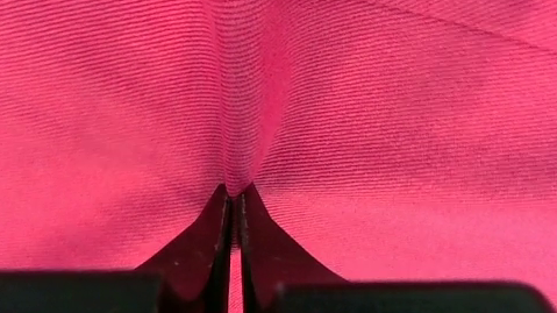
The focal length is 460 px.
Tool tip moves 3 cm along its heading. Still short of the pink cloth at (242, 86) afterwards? no
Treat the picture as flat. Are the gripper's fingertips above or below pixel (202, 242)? above
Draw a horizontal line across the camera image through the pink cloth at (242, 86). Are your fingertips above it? no
